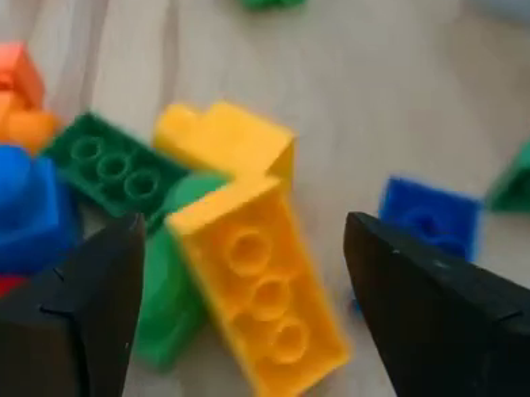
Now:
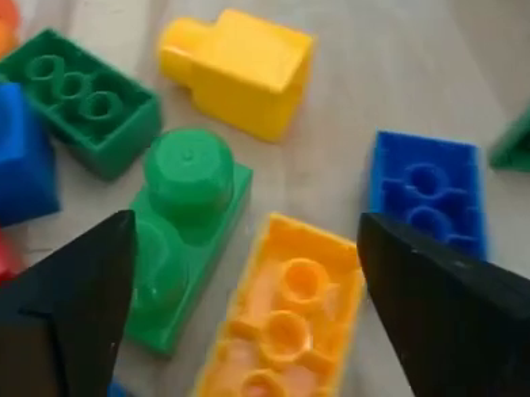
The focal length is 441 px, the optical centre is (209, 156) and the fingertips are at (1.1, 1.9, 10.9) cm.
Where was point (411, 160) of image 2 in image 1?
[416, 205]
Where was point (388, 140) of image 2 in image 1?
[397, 186]
